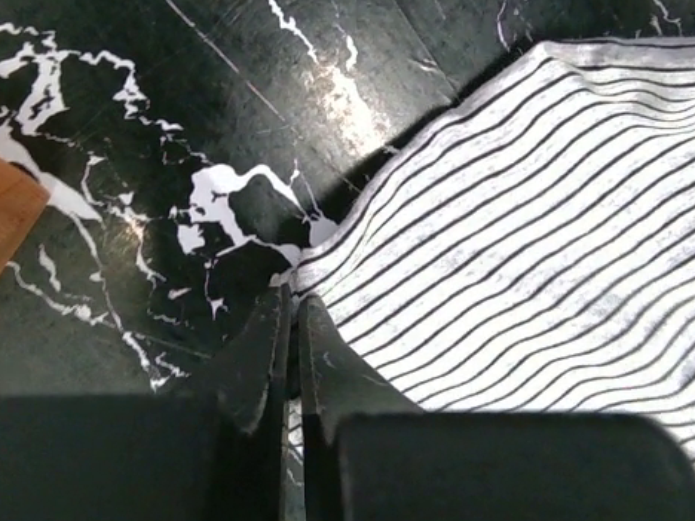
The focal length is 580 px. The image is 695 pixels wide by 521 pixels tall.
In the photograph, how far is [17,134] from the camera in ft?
0.417

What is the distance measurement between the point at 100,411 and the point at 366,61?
0.393ft

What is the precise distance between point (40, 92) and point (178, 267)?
0.174ft

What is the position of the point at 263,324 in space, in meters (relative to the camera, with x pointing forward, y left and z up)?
(0.119, 0.017, -0.013)

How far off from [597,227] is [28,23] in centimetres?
15.1

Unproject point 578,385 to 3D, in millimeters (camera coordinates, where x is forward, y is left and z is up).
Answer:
(179, -68, -37)

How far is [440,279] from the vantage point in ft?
0.517

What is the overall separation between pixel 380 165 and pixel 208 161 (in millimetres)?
44

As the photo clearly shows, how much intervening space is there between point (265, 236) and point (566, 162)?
0.266 ft

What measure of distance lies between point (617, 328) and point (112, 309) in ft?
0.465

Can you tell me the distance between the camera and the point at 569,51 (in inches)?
5.76

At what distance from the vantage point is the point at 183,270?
148 mm

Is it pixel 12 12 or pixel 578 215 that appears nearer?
pixel 12 12

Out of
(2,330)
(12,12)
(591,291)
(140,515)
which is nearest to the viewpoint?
(140,515)

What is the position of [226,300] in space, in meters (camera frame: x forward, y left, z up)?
(0.153, 0.032, -0.011)

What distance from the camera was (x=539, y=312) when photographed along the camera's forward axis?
0.547ft

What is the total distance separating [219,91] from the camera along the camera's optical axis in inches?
5.26

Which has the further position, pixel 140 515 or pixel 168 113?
pixel 168 113

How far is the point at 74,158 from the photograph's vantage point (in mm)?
132

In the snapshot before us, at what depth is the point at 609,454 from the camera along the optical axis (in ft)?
0.112

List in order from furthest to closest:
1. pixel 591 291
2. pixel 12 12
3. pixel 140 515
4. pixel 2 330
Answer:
pixel 591 291 > pixel 2 330 > pixel 12 12 > pixel 140 515

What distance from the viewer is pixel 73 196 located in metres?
0.135

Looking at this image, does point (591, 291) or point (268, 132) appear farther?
point (591, 291)
